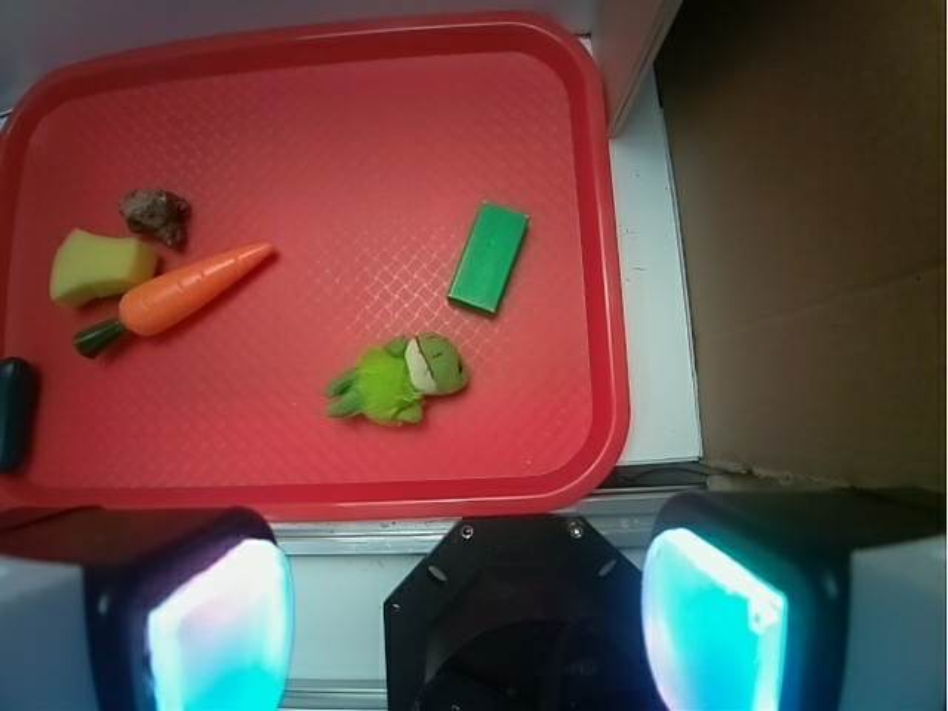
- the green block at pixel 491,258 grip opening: 30 mm
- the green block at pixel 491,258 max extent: 63 mm
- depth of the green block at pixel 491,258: 286 mm
